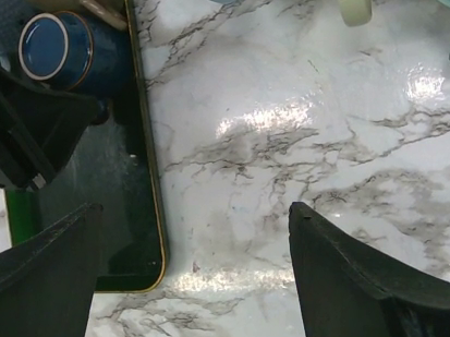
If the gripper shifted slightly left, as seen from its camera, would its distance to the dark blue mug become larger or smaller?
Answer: Smaller
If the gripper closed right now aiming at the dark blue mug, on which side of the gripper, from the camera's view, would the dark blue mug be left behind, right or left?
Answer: Left
